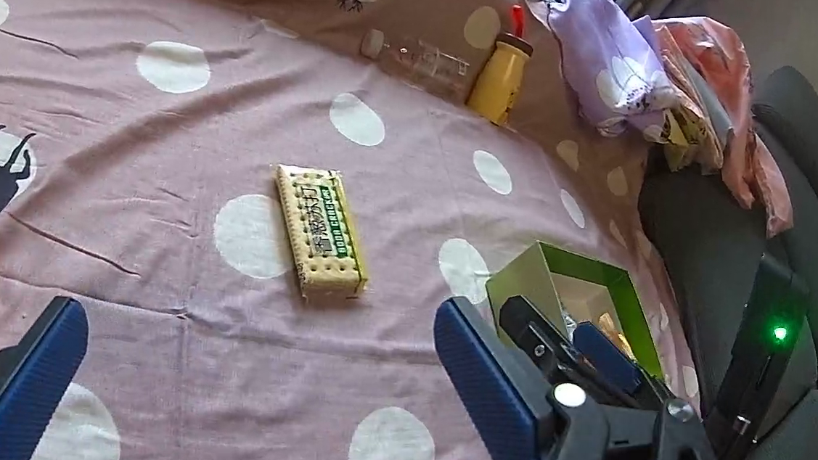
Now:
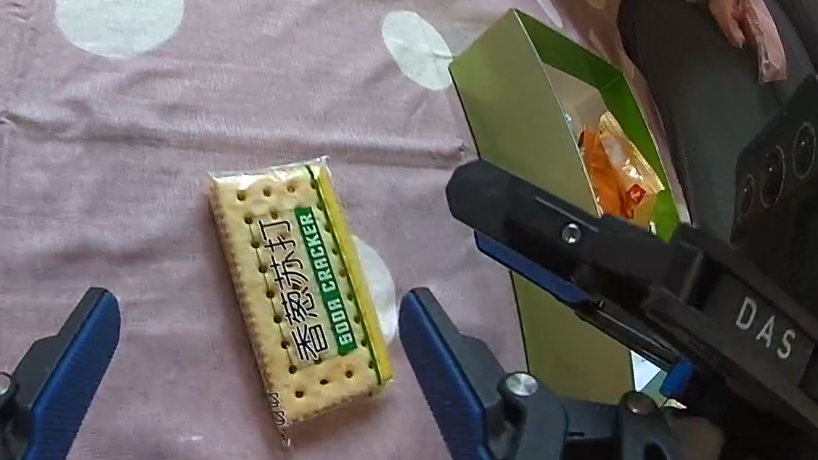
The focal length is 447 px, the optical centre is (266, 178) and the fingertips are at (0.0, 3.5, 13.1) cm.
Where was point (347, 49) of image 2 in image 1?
[413, 276]
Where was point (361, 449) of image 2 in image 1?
out of view
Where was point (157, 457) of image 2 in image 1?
out of view
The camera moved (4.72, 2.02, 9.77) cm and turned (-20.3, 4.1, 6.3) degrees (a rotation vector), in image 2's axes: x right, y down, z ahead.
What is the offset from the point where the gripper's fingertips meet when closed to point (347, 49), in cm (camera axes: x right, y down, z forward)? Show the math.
Same point in image 1: (413, 276)
Lens distortion: too large to triangulate
Estimated depth ≈ 26.3 cm
Right of the camera ≈ 5.0 cm
Down from the camera ≈ -7.9 cm
Offset = (right, down, depth) - fingertips = (5.0, -7.9, 26.3) - (0.0, 3.5, 13.1) = (5.0, -11.4, 13.2) cm
Between the fingers? no
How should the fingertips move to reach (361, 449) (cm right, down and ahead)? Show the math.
Same point in image 1: out of view, so can't triangulate
Estimated depth ≈ 16.4 cm
Right of the camera ≈ 4.1 cm
Down from the camera ≈ 11.7 cm
Offset = (right, down, depth) - fingertips = (4.1, 11.7, 16.4) - (0.0, 3.5, 13.1) = (4.1, 8.2, 3.3) cm
Between the fingers? no
